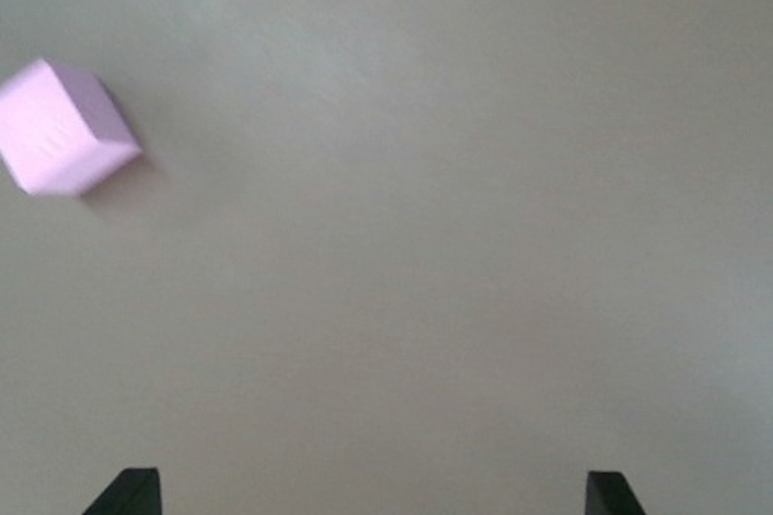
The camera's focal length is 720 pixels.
[request] Quick check: width of the pink block? A rough figure will do. Tell me briefly.
[reply] About 79 mm, judging by the image.
